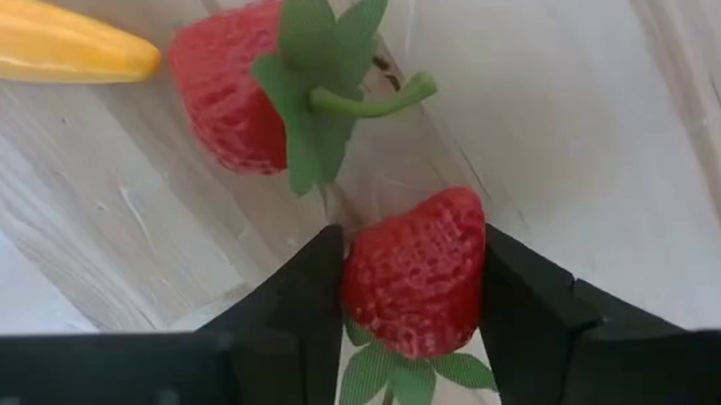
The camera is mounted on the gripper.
Estimate how far the leafy strawberry at (x=244, y=86) sits to the left or right of the gripper tips.
Left 3.0 centimetres.
you need to point at the leafy strawberry at (x=244, y=86) - up or down in your camera picture?
Up.
